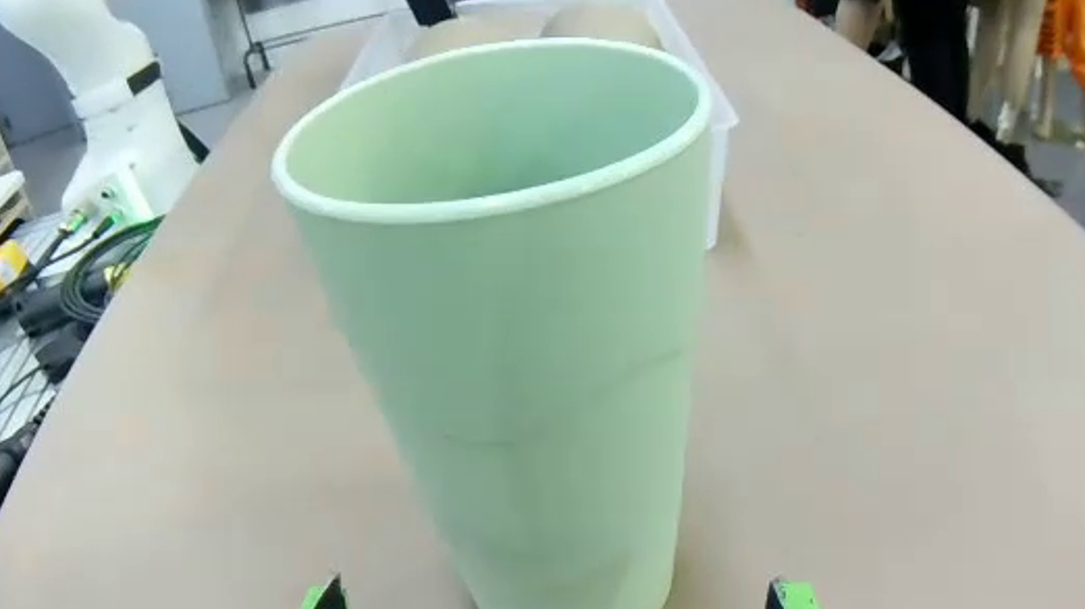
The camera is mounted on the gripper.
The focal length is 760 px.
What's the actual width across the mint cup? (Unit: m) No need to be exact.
0.07

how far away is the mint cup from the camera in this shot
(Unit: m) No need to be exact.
0.11

